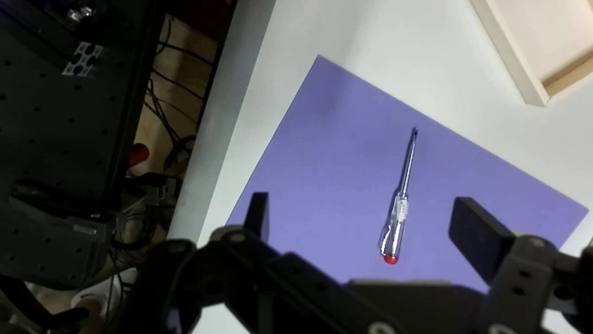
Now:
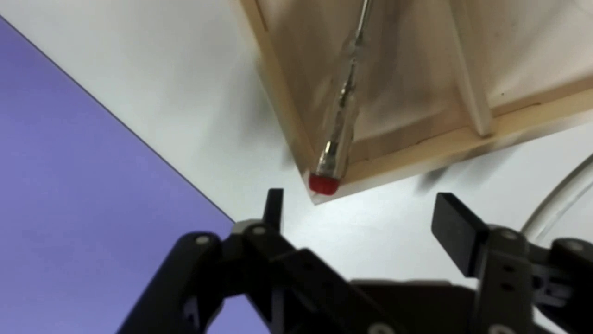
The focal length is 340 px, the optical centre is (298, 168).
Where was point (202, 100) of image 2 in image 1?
[453, 73]
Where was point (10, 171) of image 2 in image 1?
[328, 157]
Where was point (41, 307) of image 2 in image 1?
[349, 252]
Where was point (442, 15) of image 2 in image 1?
out of view
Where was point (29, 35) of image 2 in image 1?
[344, 64]
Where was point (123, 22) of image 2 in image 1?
[403, 40]
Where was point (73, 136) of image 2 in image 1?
[371, 120]
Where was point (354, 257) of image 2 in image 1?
[557, 144]
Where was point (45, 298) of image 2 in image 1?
[352, 243]
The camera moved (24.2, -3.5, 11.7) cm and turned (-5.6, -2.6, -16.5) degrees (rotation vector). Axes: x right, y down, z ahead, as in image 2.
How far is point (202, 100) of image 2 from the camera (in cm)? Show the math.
Match in image 1: (453, 73)
Lens distortion: small
With the camera's turn undone = (453, 73) rotated by (5.6, 2.6, 16.5) degrees = (503, 87)
Disparity in x = 503 - 202 = 301 px
Pixels from centre = 503 - 298 = 205 px
Depth = (focal length * move right - pixels from centre * move ahead) / disparity = (340 * 24.2 - 205 * 11.7) / 301 = (8228 - 2398.5) / 301 = 5829.5 / 301 = 19.4 cm
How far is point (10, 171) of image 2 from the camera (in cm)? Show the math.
Match in image 1: (328, 157)
Lens distortion: small
With the camera's turn undone = (328, 157) rotated by (5.6, 2.6, 16.5) degrees = (350, 135)
Disparity in x = 350 - 10 = 340 px
Pixels from centre = 350 - 298 = 52 px
Depth = (focal length * move right - pixels from centre * move ahead) / disparity = (340 * 24.2 - 52 * 11.7) / 340 = (8228 - 608.4) / 340 = 7619.6 / 340 = 22.4 cm
